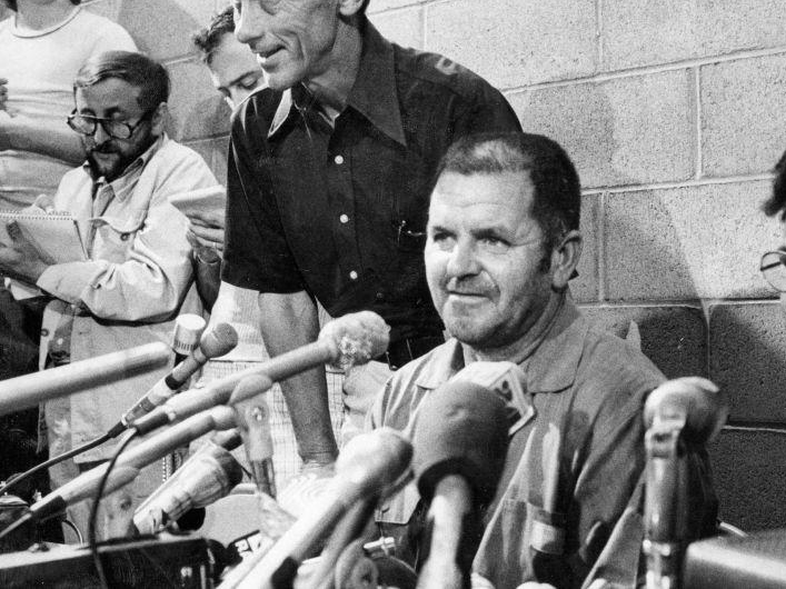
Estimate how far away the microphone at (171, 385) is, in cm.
203.5
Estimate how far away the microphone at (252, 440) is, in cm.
140.8
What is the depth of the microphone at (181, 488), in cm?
156.0
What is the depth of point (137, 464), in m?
1.50
